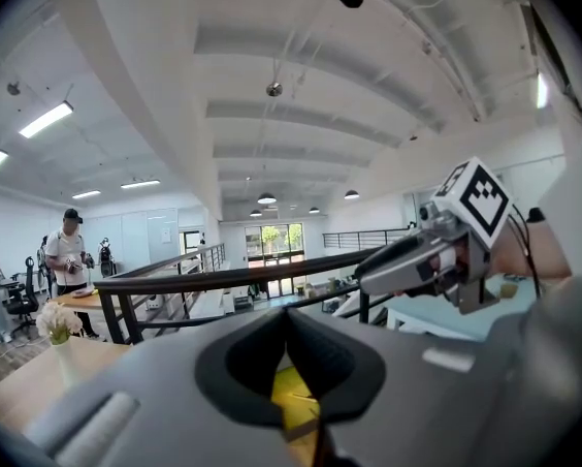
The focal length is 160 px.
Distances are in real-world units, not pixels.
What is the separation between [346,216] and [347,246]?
1.345 m

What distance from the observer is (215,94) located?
82.97 inches

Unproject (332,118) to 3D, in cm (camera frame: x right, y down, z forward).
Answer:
(106.3, -282.6, 326.7)

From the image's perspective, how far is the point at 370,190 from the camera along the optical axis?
18.768ft

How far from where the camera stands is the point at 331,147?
15.139 feet

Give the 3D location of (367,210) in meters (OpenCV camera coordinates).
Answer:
(3.152, -0.941, 6.031)

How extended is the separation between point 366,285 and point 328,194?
24.084ft

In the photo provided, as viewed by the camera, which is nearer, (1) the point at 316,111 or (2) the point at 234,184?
(1) the point at 316,111

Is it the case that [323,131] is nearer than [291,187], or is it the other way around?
[323,131]

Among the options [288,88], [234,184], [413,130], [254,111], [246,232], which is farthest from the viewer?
[246,232]

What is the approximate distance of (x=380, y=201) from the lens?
18.244ft

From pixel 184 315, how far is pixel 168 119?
229.8 cm

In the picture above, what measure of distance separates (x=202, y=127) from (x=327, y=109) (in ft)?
9.001

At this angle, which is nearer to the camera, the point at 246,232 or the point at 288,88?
the point at 288,88

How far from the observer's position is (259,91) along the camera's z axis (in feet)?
7.498

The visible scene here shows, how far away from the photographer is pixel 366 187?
584.4 cm

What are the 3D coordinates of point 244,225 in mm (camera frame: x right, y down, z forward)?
(-2056, -339, 6619)

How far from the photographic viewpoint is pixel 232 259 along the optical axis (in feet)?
21.152

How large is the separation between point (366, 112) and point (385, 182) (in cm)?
285.3

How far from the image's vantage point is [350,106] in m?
2.888

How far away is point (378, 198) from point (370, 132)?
2591 mm

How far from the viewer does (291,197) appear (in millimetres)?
6876

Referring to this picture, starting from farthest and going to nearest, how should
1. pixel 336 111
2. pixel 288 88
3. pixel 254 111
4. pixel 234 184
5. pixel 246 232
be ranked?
pixel 246 232
pixel 234 184
pixel 336 111
pixel 254 111
pixel 288 88
